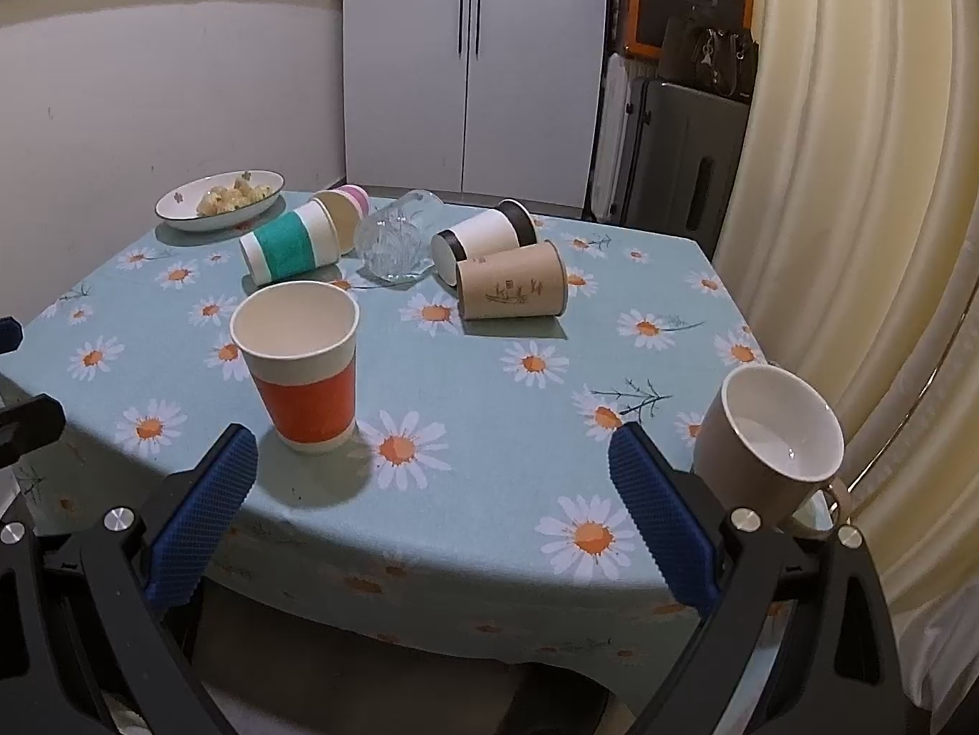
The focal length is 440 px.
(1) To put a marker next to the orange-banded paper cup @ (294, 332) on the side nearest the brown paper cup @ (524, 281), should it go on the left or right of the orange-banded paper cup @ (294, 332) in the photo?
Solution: Right
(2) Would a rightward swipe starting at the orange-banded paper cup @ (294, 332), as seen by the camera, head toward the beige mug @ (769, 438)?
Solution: Yes
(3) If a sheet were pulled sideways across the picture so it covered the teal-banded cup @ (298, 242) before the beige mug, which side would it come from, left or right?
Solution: Left
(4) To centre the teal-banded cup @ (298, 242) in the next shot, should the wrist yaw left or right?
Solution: Left
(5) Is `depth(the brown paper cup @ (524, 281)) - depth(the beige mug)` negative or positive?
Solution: Positive
